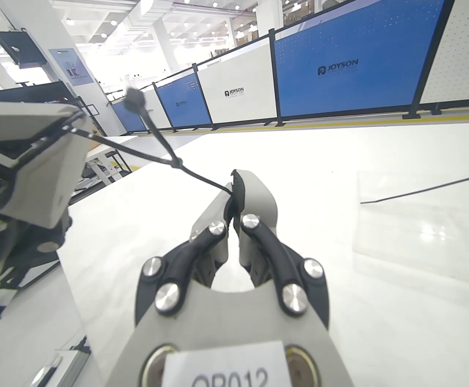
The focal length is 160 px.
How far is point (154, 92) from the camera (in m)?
2.94
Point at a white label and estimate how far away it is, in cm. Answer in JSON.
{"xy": [253, 364], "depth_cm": 4.2}
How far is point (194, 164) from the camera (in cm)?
45.1
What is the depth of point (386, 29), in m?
1.08
